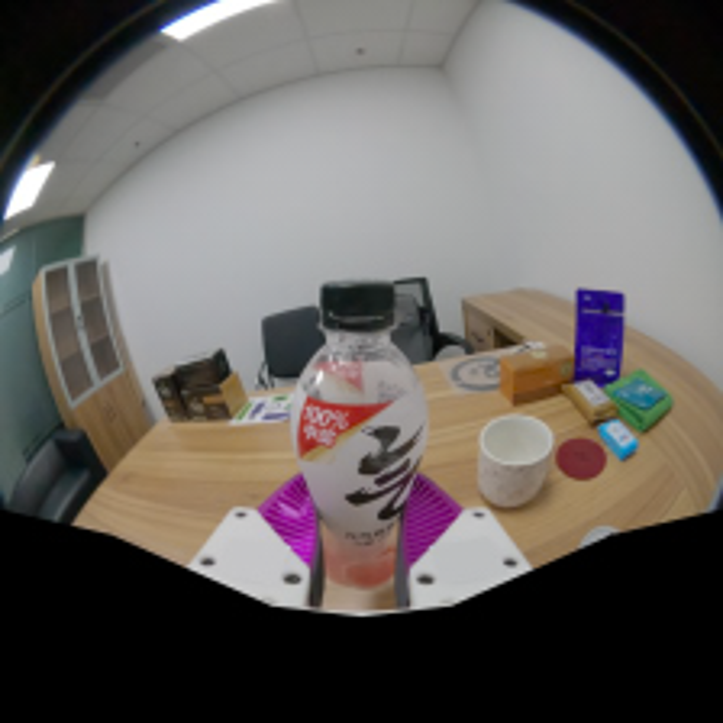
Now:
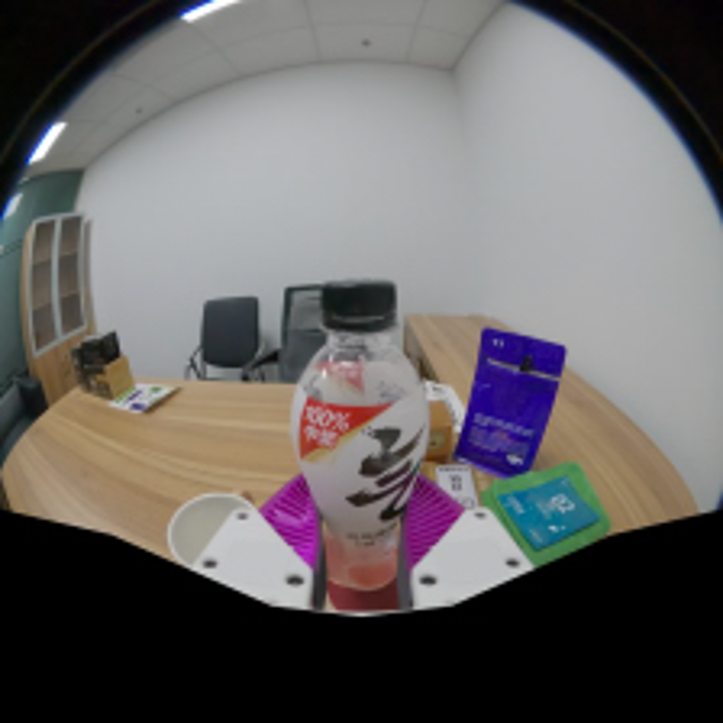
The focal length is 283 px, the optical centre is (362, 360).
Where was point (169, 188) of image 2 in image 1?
[192, 216]
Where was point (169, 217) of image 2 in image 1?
[199, 244]
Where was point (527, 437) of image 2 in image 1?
[614, 355]
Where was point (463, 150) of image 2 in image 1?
[471, 141]
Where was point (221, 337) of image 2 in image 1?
[286, 349]
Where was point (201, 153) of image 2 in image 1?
[219, 176]
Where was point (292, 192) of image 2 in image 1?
[325, 202]
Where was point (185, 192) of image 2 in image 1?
[212, 216]
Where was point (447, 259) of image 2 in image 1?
[479, 243]
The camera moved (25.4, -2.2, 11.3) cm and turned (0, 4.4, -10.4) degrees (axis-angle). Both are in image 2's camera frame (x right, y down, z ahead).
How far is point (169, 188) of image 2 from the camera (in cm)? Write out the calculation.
In image 1: (192, 216)
Lens distortion: too large to triangulate
Estimated depth: about 135.2 cm
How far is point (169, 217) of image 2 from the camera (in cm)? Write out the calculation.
In image 1: (199, 244)
Lens distortion: too large to triangulate
Estimated depth: about 143.2 cm
